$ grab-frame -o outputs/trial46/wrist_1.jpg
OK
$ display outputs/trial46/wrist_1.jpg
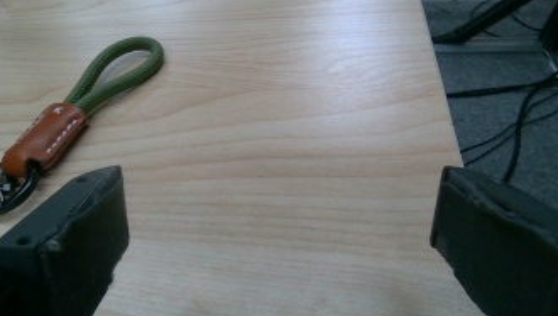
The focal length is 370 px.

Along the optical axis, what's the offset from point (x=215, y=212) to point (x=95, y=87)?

around 0.055 m

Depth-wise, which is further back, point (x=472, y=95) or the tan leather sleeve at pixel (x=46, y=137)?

point (x=472, y=95)

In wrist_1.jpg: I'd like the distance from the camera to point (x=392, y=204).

around 0.137 m

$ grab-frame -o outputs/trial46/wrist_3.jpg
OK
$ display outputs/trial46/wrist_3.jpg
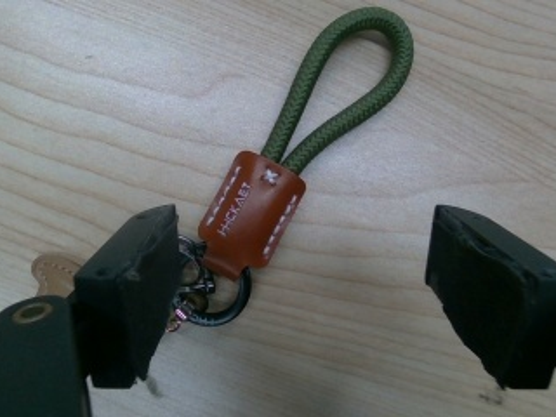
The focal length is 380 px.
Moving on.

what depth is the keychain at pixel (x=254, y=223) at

around 0.118 m

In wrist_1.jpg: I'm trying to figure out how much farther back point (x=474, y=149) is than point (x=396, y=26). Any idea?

around 0.779 m

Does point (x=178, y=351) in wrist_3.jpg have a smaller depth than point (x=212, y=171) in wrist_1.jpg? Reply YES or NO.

YES

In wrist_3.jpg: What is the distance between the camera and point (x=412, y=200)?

around 0.133 m

